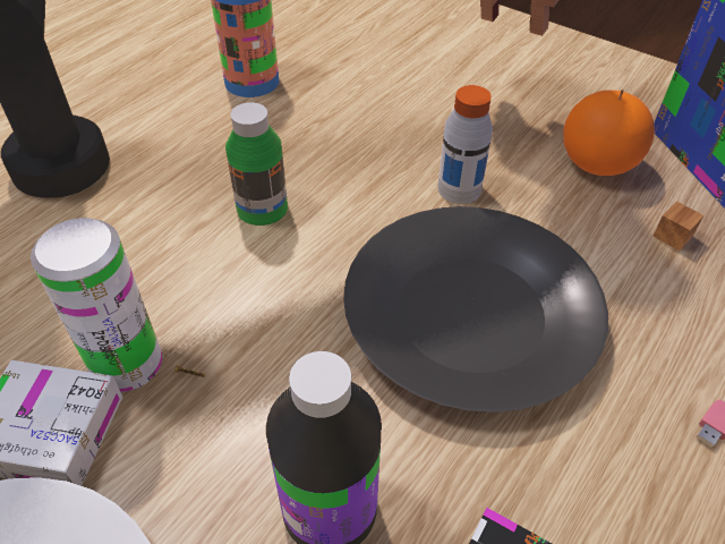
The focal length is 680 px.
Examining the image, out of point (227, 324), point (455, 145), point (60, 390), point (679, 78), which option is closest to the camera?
point (60, 390)

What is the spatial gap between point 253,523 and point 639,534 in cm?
24.9

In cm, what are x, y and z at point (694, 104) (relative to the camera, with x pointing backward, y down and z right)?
(-64.9, -15.9, 31.7)

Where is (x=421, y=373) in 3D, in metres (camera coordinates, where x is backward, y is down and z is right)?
(-0.502, 0.075, 0.044)

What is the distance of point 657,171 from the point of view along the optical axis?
26.58 inches

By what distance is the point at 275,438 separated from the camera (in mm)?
353

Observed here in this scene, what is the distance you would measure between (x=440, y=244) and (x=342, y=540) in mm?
273

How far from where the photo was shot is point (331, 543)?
16.21 inches

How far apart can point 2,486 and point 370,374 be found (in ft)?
0.84

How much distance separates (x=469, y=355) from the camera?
0.52 meters

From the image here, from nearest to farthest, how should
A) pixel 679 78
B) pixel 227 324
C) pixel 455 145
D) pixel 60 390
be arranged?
pixel 60 390
pixel 227 324
pixel 455 145
pixel 679 78

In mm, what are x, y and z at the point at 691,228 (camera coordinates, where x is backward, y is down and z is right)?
(-585, -38, 283)

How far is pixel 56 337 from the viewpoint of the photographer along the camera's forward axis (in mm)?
537

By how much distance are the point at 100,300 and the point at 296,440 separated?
0.17m

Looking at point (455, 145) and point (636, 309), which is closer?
point (636, 309)

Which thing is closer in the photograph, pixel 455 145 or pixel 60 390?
pixel 60 390

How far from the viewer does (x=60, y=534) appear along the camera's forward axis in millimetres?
423

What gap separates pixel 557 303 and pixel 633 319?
0.06 m

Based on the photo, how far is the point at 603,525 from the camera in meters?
0.44

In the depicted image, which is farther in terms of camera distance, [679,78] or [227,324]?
[679,78]

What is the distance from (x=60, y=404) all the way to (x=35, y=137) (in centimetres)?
27.1

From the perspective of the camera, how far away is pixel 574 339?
521mm

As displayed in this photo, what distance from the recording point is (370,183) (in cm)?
66.1
